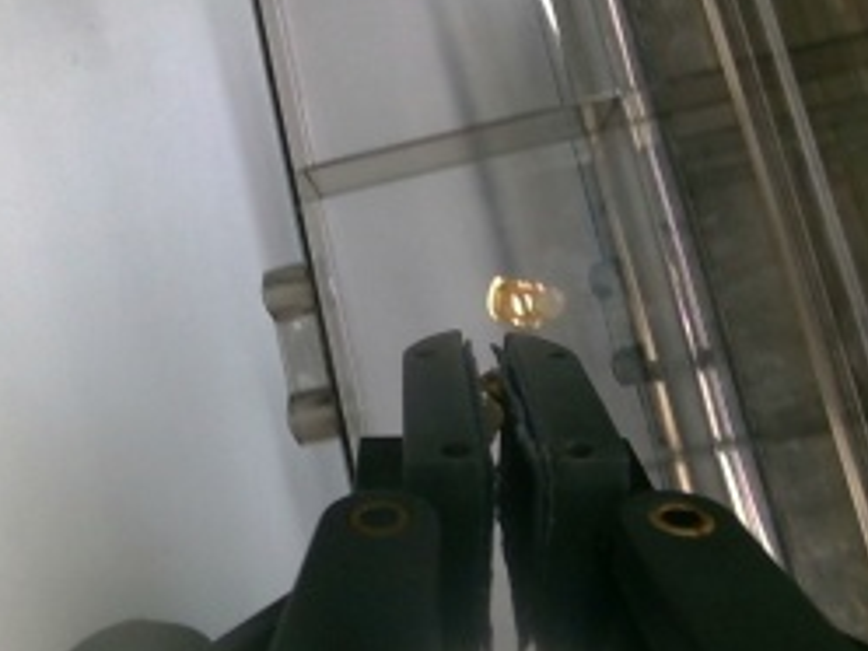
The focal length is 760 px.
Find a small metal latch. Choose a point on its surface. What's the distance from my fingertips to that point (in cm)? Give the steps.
Where the fingertips would meet: pixel (475, 393), depth: about 11.2 cm
Small metal latch: pixel (288, 299), depth: about 15.0 cm
Ahead = object depth - fingertip depth = 15.0 - 11.2 = 3.8 cm
Right of the fingertips: about -3.4 cm
Down from the fingertips: about -1.6 cm
Straight-line distance = sqrt(ahead^2 + right^2 + down^2) = sqrt(3.8^2 + (-3.4)^2 + (-1.6)^2) = 5.3 cm
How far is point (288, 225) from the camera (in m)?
0.238
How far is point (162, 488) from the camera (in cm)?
22.9
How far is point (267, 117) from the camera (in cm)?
24.2
